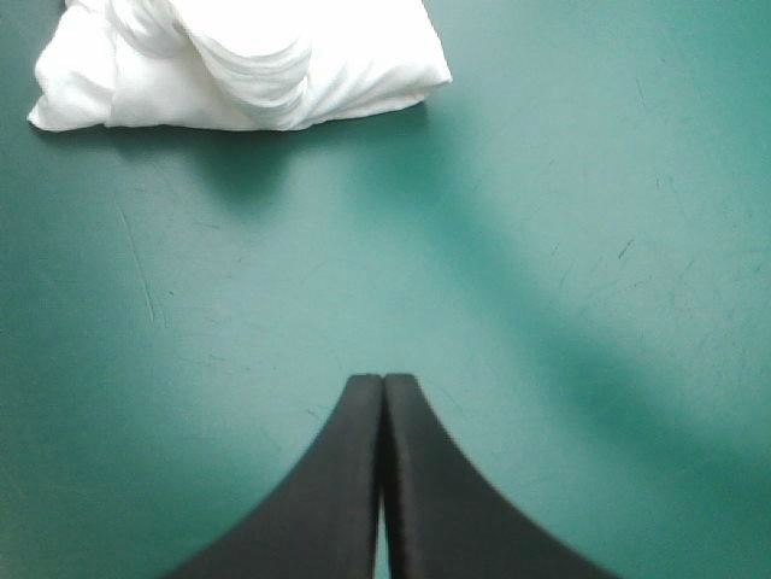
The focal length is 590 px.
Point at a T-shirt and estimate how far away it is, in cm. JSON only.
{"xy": [241, 66], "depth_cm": 29.5}
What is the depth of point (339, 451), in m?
0.086
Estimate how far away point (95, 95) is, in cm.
34.0
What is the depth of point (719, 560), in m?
0.355
